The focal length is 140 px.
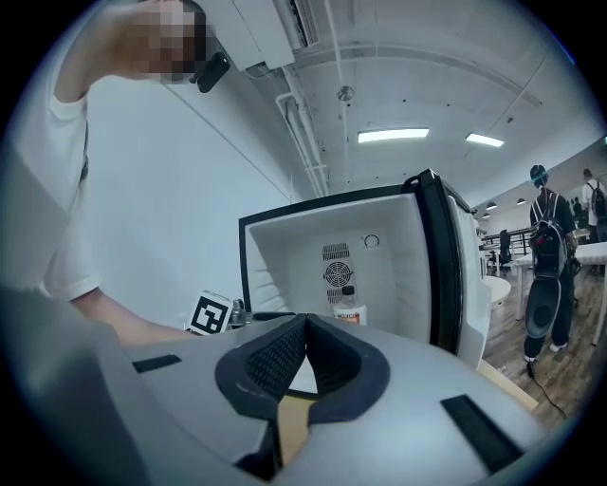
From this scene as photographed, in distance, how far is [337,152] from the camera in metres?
3.141

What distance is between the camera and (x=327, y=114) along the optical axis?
208.4cm

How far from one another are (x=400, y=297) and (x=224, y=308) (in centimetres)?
42.1

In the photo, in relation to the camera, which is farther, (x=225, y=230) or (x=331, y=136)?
(x=331, y=136)

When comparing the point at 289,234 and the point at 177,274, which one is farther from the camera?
the point at 177,274

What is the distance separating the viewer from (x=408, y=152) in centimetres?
296.9

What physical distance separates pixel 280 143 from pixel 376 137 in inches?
61.40

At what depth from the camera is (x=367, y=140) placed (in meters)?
1.849

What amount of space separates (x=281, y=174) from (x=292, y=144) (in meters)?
1.009

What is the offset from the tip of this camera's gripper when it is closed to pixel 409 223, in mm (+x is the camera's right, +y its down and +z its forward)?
(214, -93, 141)

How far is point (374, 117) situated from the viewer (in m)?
2.082

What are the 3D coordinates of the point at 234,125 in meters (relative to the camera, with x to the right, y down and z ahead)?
(-0.654, -1.097, 1.036)

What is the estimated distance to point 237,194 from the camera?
108.0 cm

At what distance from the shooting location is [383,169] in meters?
3.831

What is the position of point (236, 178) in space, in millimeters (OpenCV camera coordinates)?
(-573, -541, 1079)

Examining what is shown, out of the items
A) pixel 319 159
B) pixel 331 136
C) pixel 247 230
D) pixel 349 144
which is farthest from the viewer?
pixel 349 144

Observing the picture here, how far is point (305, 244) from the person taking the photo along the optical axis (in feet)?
1.649

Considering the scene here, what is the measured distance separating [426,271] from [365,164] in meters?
4.409

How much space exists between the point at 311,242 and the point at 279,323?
413mm

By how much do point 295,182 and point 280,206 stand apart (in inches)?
41.76

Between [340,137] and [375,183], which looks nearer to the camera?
[340,137]

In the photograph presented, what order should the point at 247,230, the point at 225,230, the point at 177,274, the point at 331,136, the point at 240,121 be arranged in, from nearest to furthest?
the point at 247,230 < the point at 177,274 < the point at 225,230 < the point at 240,121 < the point at 331,136

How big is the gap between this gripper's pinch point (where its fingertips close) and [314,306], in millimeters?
402

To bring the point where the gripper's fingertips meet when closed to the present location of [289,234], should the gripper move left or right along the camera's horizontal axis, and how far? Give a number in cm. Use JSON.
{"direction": "left", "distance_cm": 4.0}

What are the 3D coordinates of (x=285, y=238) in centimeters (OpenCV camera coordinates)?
(-6.8, -1.6, 48.4)

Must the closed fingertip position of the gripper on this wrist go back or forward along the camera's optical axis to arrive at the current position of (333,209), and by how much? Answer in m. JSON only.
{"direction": "forward", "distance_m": 0.167}

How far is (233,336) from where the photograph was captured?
70 millimetres
